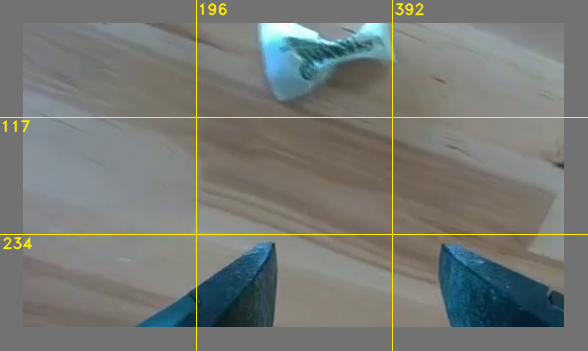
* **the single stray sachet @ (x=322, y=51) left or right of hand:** left
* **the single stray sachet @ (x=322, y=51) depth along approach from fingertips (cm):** 7.9
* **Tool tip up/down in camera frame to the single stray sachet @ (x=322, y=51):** up
